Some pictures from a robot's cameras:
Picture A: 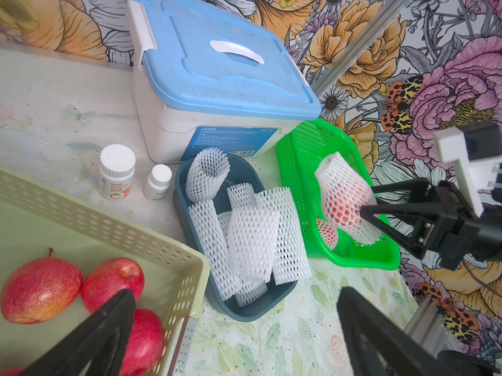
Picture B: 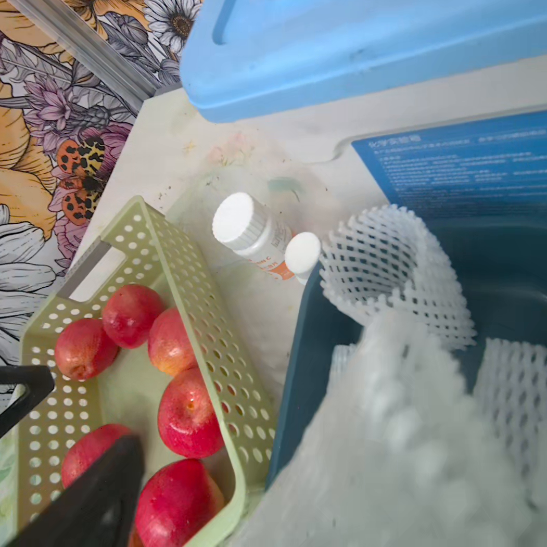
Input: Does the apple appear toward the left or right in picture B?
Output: Left.
